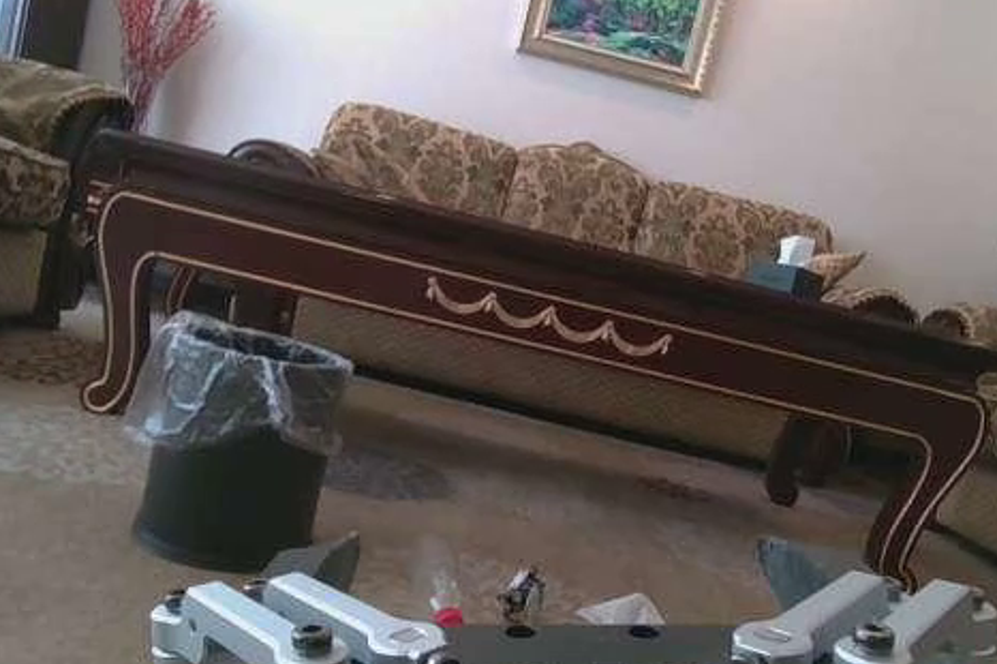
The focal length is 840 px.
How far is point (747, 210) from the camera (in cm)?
322.7
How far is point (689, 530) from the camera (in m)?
1.72
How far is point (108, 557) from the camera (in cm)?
94.0
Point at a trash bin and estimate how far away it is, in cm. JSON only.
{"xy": [234, 405], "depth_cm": 95.6}
